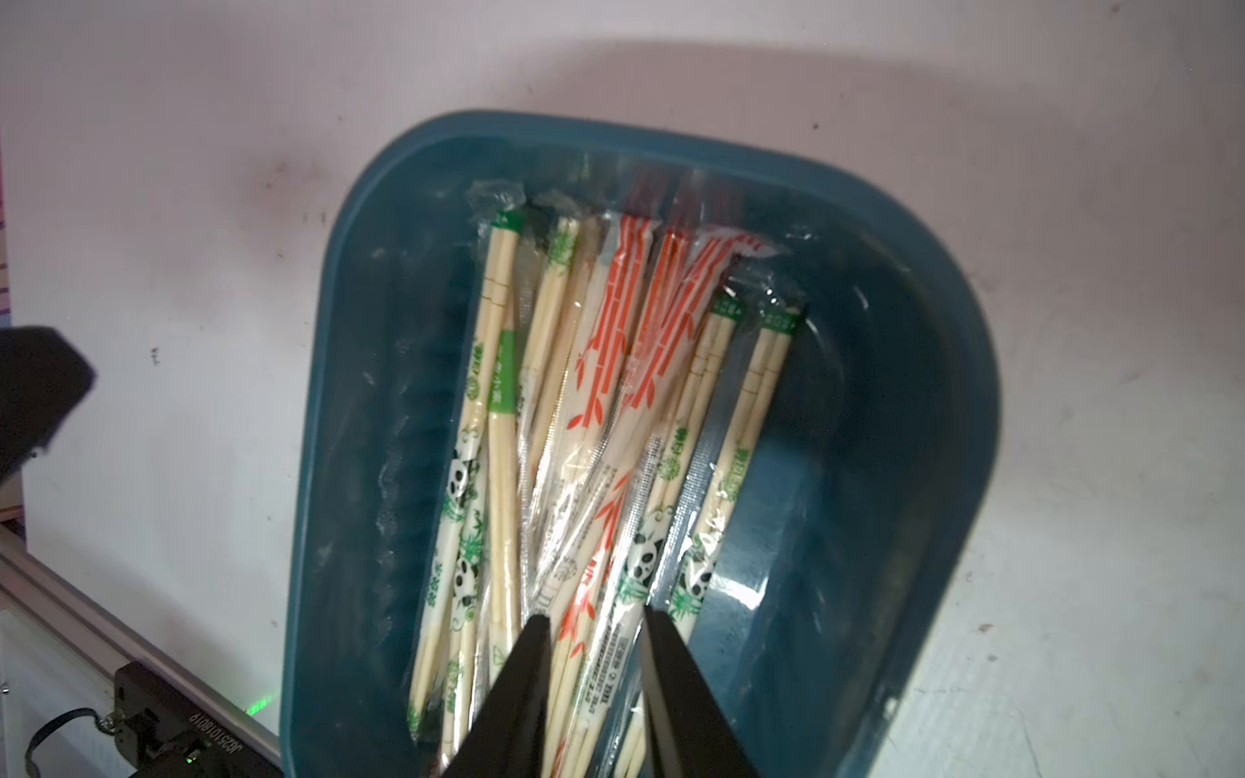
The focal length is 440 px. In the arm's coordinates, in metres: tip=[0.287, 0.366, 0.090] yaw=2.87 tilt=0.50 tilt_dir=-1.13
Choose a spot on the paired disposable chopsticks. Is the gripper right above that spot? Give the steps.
Paired disposable chopsticks: pixel (605, 405)
Going straight down, the gripper lands at: (672, 520)
Error right in the picture ≈ -0.023 m
Error up in the picture ≈ 0.039 m
Picture right, in the arm's axes = (cos(yaw), sin(yaw)) = (cos(2.87), sin(2.87)) = (-0.963, 0.268)
Picture up, in the arm's axes = (-sin(yaw), cos(yaw)) = (-0.268, -0.963)
Move = error right · picture right + error up · picture up = -0.023 · (-0.963, 0.268) + 0.039 · (-0.268, -0.963) = (0.012, -0.044) m
Target = tip + move = (0.287, 0.366) + (0.012, -0.044) = (0.299, 0.322) m
Length of the move = √(0.012² + (-0.044)²) = 0.046 m
Lined up (within 0.02 m)? 0.046 ≥ 0.02, so no
